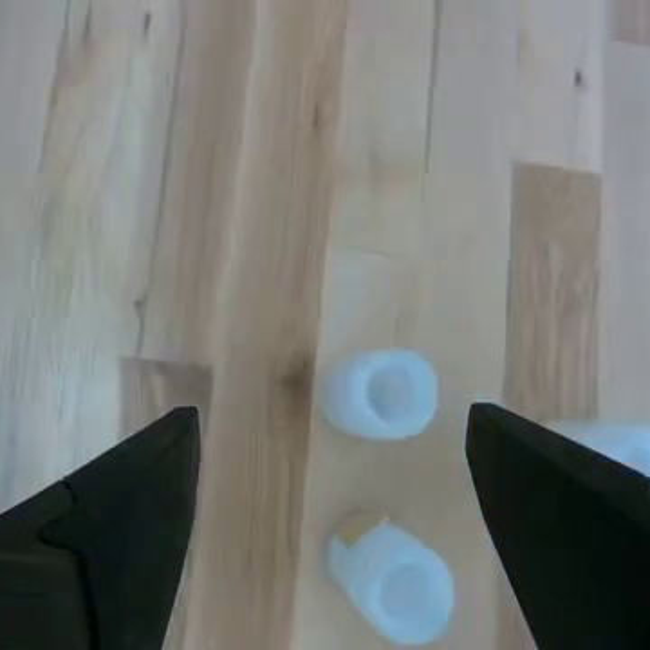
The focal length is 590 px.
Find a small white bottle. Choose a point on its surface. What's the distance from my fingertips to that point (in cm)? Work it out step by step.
Where the fingertips would meet: pixel (334, 434), depth ≈ 11.0 cm
Small white bottle: pixel (389, 571), depth ≈ 19.6 cm
Forward = object depth − fingertip depth = 19.6 − 11.0 = 8.6 cm
Right of the fingertips ≈ 2.6 cm
Down from the fingertips ≈ 6.2 cm
Total distance = √(forward² + right² + down²) = √(8.6² + 2.6² + 6.2²) = 10.9 cm
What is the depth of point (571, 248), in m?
0.283
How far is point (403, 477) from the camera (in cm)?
25.8
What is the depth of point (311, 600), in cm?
24.6
